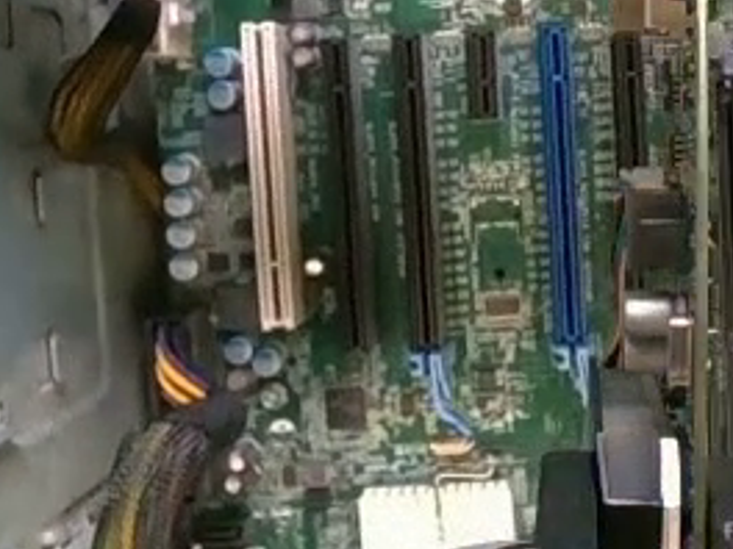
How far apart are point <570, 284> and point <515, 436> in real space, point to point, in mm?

about 49 millimetres

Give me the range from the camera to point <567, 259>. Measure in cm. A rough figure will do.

about 30 centimetres

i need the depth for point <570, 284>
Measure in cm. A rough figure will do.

about 31 centimetres

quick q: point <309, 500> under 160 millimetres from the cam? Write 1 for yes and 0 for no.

0

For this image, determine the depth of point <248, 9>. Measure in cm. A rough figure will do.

about 32 centimetres

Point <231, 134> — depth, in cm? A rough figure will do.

about 32 centimetres

